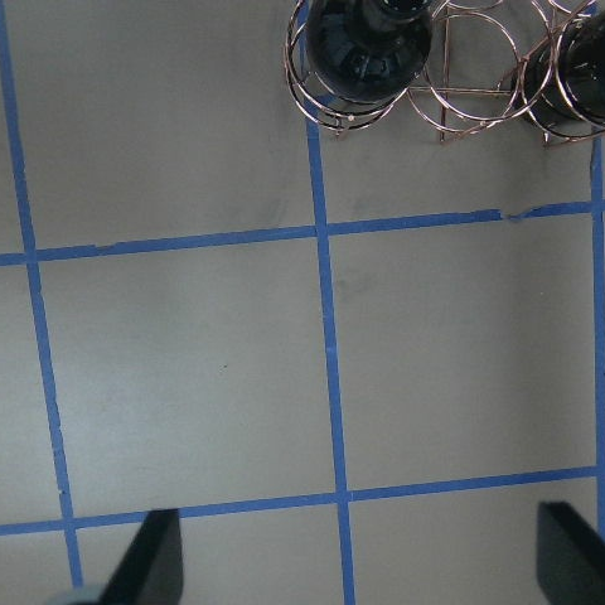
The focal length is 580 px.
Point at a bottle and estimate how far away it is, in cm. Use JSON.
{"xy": [366, 44], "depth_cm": 30.1}
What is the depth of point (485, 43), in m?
0.478
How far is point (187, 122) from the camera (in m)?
0.477
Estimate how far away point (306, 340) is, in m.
0.505
